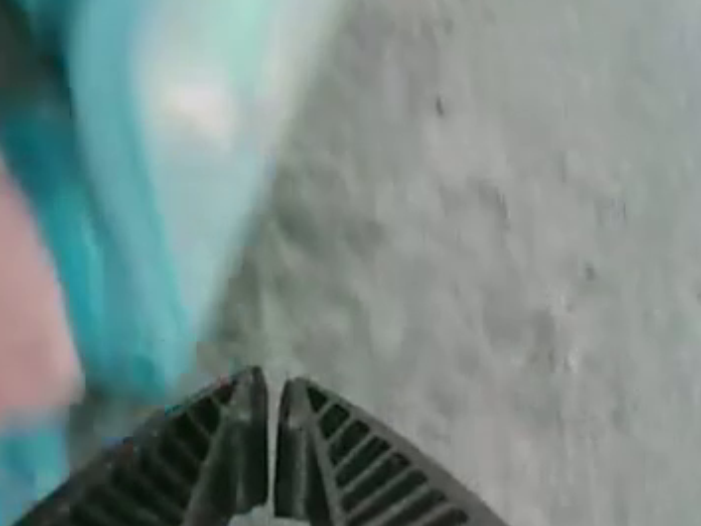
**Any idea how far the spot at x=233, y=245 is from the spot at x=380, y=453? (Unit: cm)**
~10.3 centimeters

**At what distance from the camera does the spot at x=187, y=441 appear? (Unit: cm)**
~11.7 centimeters

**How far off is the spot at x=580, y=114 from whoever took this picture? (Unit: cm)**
~28.6 centimeters

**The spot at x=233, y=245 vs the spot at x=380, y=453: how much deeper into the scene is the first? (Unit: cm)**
~9.4 centimeters

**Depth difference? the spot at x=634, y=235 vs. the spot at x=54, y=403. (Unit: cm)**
~10.7 centimeters

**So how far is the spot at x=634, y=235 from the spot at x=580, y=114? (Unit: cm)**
~4.2 centimeters

